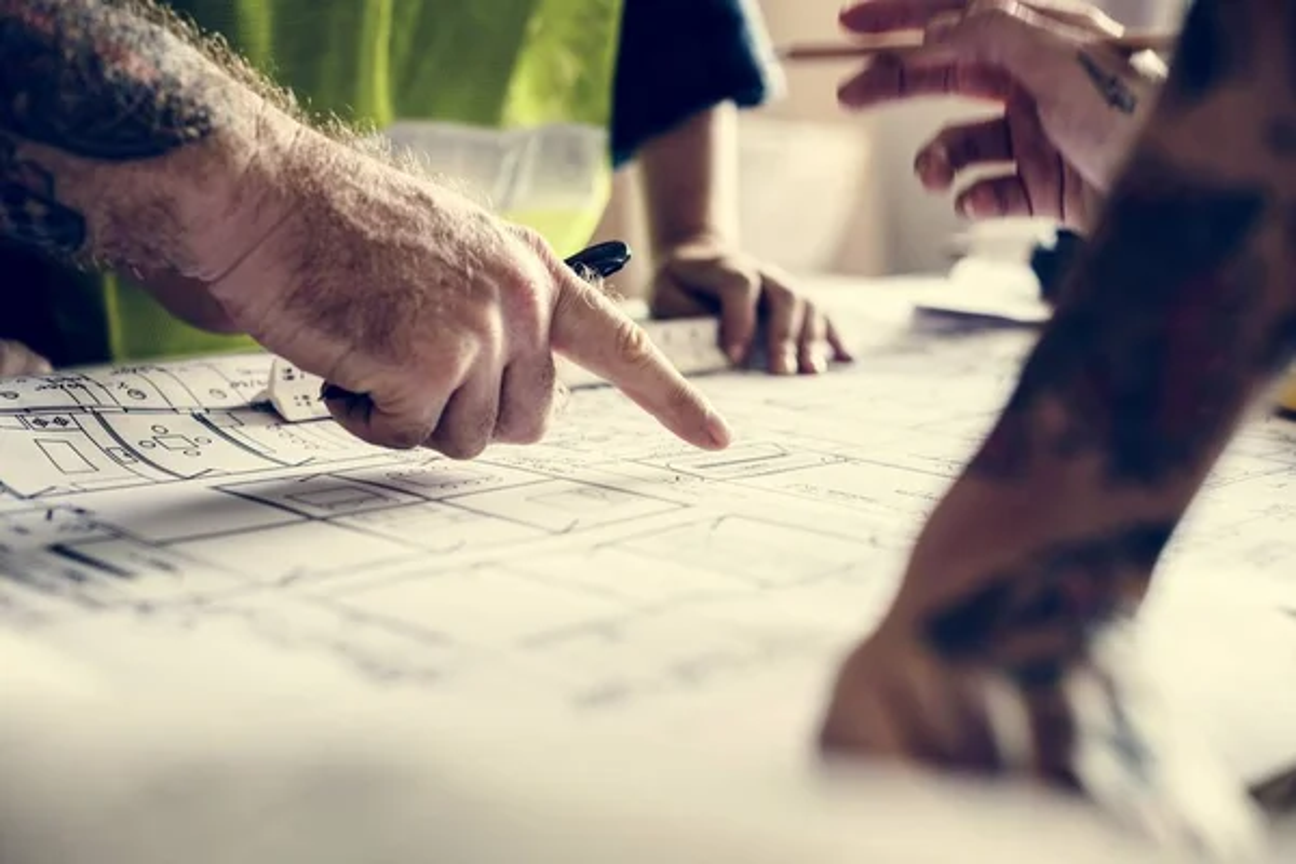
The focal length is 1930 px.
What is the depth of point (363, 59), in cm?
93.3
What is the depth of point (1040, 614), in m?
0.477
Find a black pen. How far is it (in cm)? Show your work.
Pixel: (577, 262)
Edge pixels: (322, 398), (629, 247)
Size in pixels = sqrt((629 - 322)^2 + (398 - 247)^2) = 342 px
Real size ≈ 13.0 cm
Depth = focal length * real size / size in pixels = 1930 * 13.0 / 342 = 73.4 cm
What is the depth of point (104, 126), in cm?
63.2
